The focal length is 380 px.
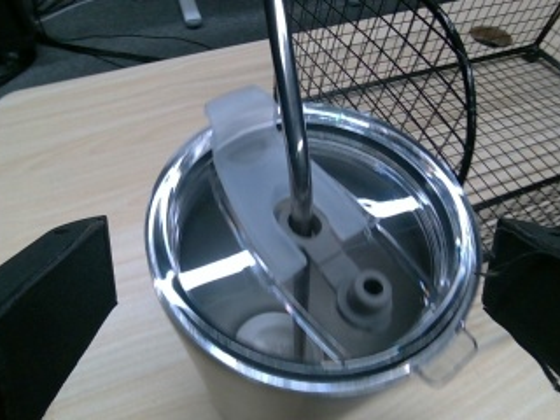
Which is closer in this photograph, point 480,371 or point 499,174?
point 480,371

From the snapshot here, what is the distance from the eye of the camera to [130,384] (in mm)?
223

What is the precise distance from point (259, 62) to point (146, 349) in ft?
1.023

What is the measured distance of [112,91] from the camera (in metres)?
0.373

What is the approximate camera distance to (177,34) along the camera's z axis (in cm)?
155.4

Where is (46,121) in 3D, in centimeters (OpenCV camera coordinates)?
(-22.0, -8.3, 34.4)

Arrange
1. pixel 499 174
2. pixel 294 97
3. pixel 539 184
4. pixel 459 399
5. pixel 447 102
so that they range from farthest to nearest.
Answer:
pixel 447 102 > pixel 499 174 > pixel 459 399 > pixel 539 184 > pixel 294 97

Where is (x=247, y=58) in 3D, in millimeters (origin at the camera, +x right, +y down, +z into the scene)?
(-36, -166, 414)

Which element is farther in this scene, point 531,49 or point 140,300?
point 531,49

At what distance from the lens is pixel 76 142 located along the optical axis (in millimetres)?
331

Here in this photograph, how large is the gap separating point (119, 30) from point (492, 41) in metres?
1.539

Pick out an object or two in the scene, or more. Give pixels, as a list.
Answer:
- steel cup (244,387)

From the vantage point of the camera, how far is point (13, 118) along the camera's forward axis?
0.345 metres

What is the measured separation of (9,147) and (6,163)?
1.9 centimetres

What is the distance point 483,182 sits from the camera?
322 mm

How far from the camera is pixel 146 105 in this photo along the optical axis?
1.189 feet

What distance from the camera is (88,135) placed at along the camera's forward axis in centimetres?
33.7

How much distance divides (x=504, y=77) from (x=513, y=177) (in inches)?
5.80
